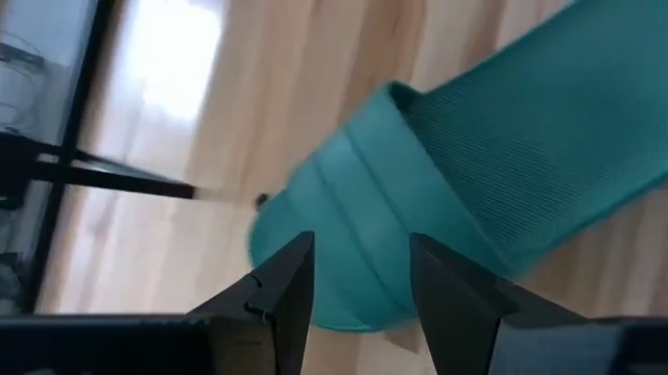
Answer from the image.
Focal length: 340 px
What's the remaining forward stroke to the ribbed strap near (364,225) (metres)?
=> 0.030
